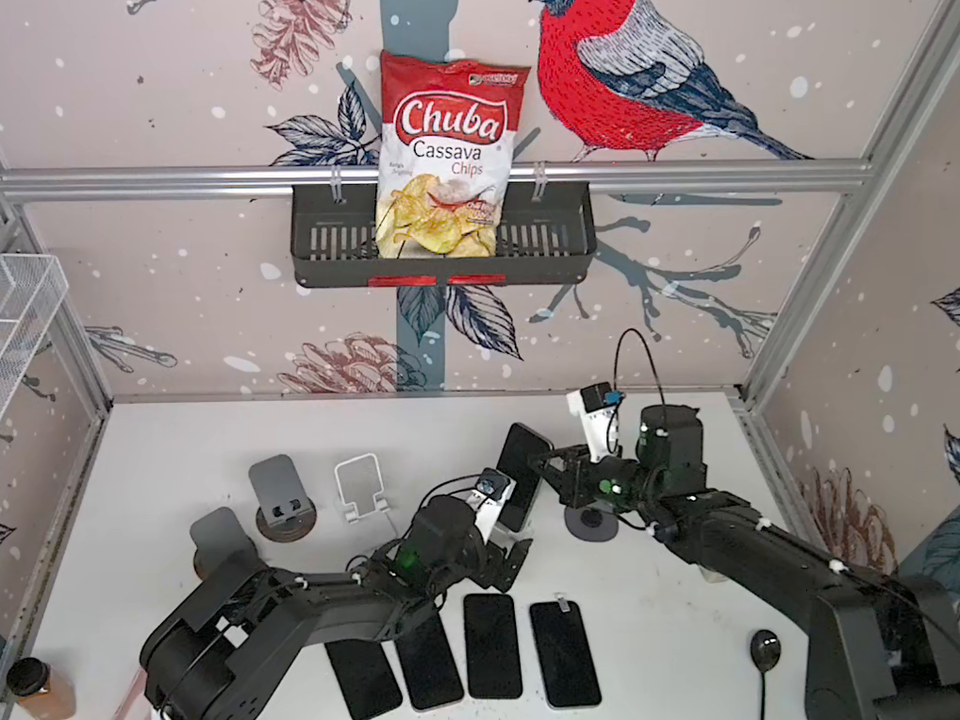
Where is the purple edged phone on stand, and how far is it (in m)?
(431, 677), 0.902 m
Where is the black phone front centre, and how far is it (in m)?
(560, 637), 0.976 m
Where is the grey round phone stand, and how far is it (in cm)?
(595, 528), 105.8 cm
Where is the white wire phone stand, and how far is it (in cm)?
(359, 481), 99.7 cm
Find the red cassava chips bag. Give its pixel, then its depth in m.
(439, 194), 0.880 m
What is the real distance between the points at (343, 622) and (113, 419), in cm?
79.2
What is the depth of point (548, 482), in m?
0.89
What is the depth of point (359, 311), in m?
1.16
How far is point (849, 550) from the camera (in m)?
1.02
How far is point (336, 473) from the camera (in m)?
0.98
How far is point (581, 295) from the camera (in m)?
1.14
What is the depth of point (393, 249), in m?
0.90
